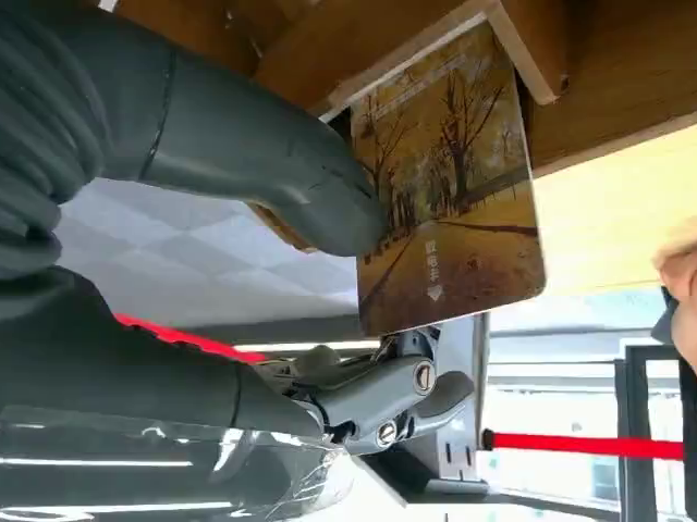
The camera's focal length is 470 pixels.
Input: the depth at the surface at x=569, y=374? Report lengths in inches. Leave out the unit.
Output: 130.9
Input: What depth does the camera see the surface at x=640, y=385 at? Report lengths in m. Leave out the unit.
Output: 2.903
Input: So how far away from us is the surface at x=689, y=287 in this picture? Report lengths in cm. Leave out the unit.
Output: 38.1
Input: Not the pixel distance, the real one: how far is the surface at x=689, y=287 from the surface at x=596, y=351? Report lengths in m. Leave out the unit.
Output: 3.009
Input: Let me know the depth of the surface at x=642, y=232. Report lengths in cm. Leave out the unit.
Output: 37.6
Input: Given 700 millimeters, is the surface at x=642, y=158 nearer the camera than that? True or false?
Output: True.
